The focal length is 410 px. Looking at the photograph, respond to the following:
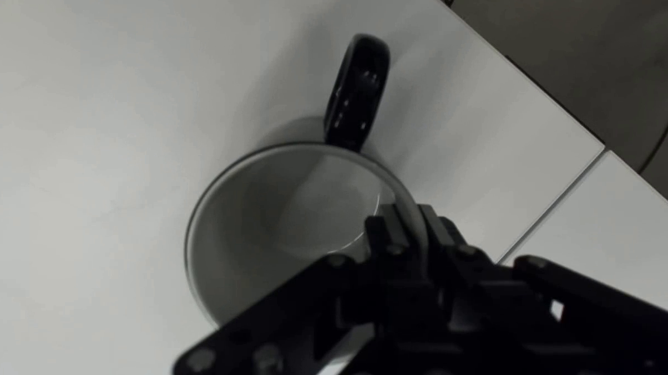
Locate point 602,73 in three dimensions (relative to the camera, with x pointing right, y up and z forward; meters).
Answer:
(0.624, 0.266, 0.951)

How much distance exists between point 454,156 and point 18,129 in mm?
246

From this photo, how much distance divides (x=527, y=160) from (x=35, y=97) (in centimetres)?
27.8

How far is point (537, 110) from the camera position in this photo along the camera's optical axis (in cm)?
22.9

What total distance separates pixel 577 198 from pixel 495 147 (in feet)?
0.192

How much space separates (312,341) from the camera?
0.104m

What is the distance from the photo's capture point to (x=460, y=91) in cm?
22.7

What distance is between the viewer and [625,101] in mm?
963

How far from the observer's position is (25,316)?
0.816ft

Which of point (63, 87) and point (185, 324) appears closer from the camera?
point (63, 87)

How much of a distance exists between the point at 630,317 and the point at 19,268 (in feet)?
0.978

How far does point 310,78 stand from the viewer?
22.4 centimetres

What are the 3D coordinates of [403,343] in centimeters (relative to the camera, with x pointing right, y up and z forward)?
(1.4, -3.2, 8.4)

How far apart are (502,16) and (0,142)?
3.188ft

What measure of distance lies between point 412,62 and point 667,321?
165 mm

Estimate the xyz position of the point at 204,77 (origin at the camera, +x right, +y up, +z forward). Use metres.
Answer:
(-0.071, 0.061, 0.224)

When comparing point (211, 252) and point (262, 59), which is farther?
point (262, 59)

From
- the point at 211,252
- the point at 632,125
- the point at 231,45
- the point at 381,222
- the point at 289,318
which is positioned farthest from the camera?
the point at 632,125

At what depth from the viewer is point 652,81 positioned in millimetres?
954

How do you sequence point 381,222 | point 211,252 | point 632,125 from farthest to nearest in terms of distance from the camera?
point 632,125, point 211,252, point 381,222

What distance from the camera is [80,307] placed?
0.814ft

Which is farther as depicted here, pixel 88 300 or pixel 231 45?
pixel 88 300

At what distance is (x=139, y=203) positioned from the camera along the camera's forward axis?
0.236m
